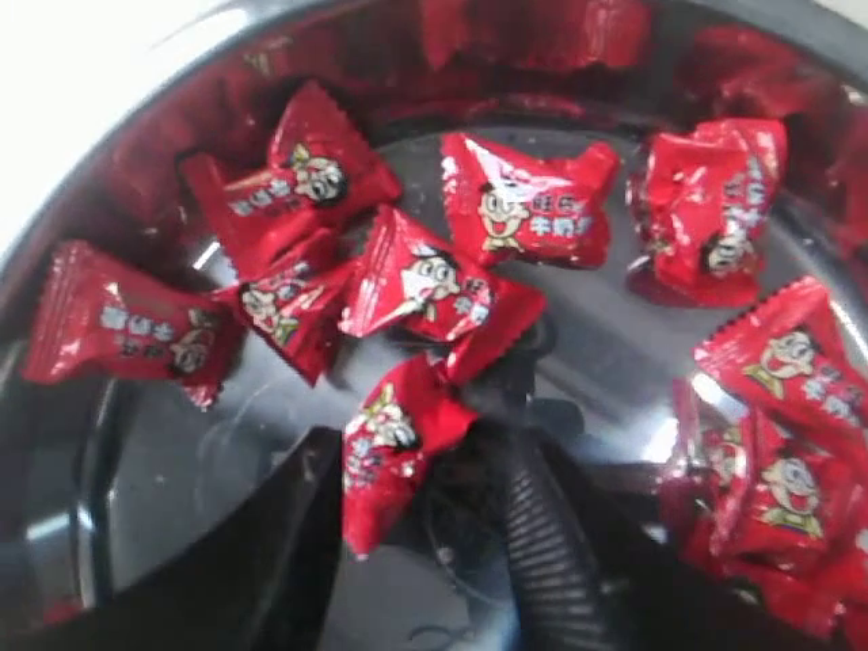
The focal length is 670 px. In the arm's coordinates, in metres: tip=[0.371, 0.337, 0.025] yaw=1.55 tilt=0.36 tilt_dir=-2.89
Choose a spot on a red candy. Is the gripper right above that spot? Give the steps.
Red candy: pixel (106, 318)
Spot straight below the gripper: (436, 451)
Offset right in the image ≈ -0.068 m
Offset up in the image ≈ 0.027 m
Image right, in the arm's axes = (cos(yaw), sin(yaw)) = (cos(1.55), sin(1.55)) = (0.021, 1.000)
Image up, in the arm's axes = (-sin(yaw), cos(yaw)) = (-1.000, 0.021)
Move = offset right × image right + offset up × image up = -0.068 × (0.021, 1.000) + 0.027 × (-1.000, 0.021) = (-0.028, -0.067) m
Goal = tip + move = (0.371, 0.337) + (-0.028, -0.067) = (0.343, 0.270) m
Distance to move = √((-0.028)² + (-0.067)²) = 0.073 m
Lined up (within 0.02 m)? 0.073 ≥ 0.02, so no
